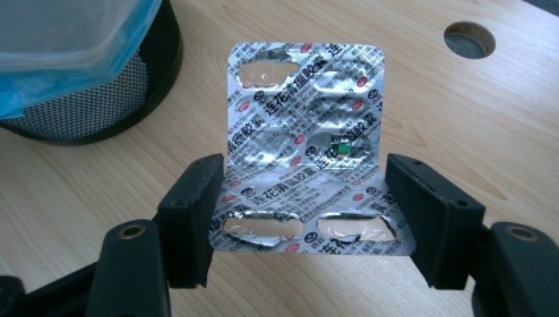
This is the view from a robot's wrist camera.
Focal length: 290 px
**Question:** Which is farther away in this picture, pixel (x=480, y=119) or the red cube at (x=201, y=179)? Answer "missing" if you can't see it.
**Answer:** missing

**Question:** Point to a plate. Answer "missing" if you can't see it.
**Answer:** missing

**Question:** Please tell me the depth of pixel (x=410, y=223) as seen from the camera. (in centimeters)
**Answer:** 7.9 cm

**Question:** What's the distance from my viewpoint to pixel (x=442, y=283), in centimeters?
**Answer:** 6.9 cm

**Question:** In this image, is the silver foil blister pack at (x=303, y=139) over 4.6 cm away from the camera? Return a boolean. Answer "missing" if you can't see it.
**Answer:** True

